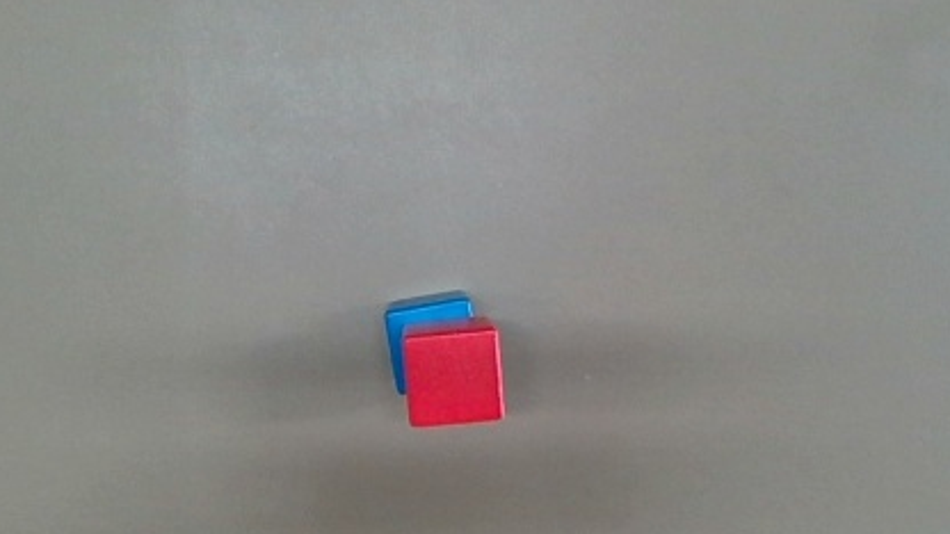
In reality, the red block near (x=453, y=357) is 5 cm wide.
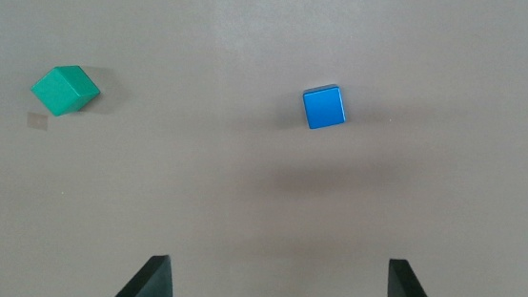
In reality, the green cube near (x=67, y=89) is 7 cm wide.
